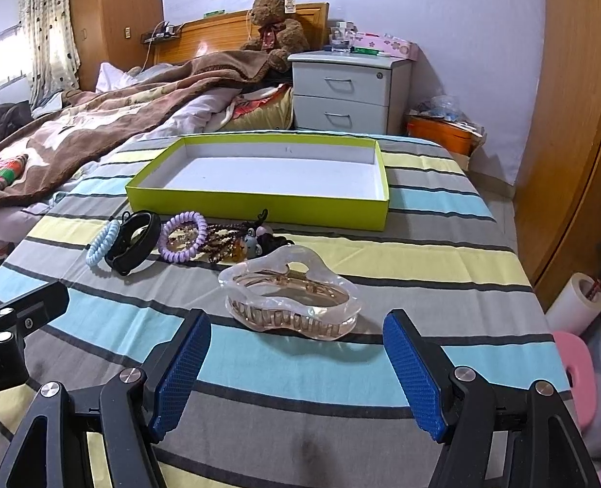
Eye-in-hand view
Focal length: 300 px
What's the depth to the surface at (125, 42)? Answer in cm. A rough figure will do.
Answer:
154 cm
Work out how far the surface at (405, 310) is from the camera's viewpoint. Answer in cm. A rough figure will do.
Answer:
20 cm
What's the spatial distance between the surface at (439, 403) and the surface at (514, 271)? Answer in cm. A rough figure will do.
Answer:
23 cm
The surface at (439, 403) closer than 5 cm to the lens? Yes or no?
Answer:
no
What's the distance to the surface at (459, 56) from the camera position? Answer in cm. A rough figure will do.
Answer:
102 cm
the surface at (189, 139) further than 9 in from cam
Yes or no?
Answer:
yes
